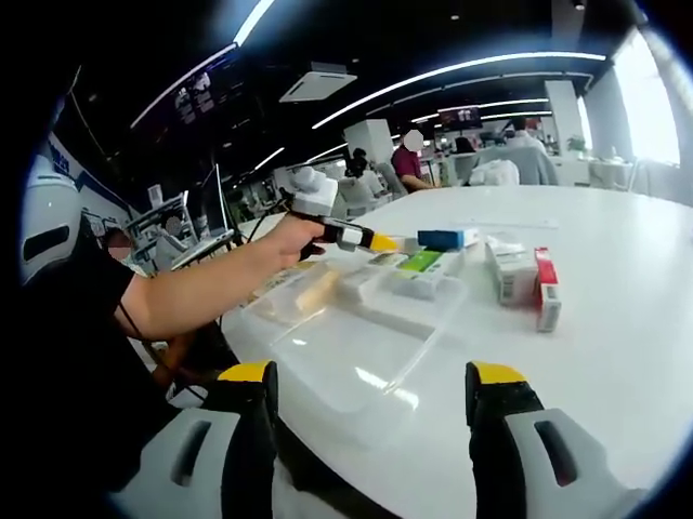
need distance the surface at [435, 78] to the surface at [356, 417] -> 534.3 cm.
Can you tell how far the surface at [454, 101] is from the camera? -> 412.1 cm.
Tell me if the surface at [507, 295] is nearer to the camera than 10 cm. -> No.
